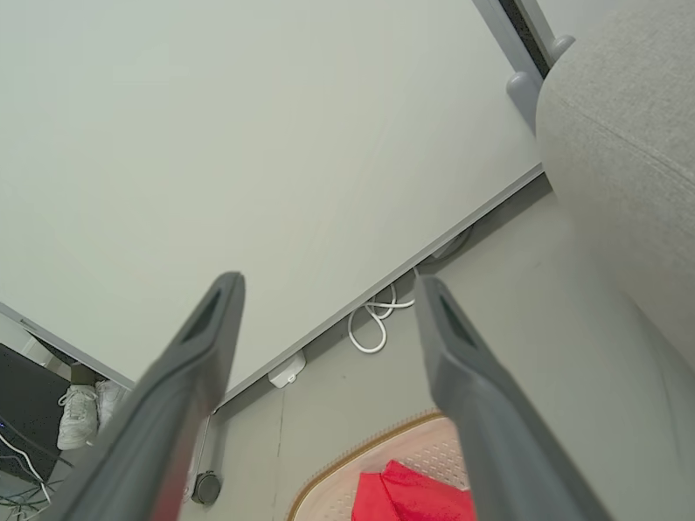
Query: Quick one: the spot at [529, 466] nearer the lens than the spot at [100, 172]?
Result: yes
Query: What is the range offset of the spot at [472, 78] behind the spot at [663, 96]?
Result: roughly 392 mm
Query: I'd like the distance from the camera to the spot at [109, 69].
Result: roughly 599 mm
